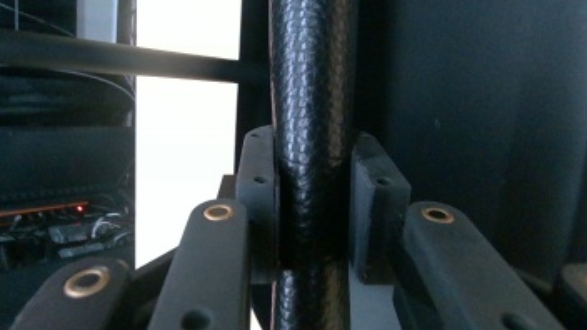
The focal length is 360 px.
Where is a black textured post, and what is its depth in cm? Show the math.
Position in the image: (311, 62)
Opposite edges: (275, 136), (351, 136)
Size in pixels = 351 - 275 = 76 px
Physical size ≈ 1.9 cm
Distance = focal length × physical size / size in pixels = 360 × 1.9 / 76 = 9.0 cm
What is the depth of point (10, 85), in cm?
152.9
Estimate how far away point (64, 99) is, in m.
1.673
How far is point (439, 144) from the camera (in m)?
0.150
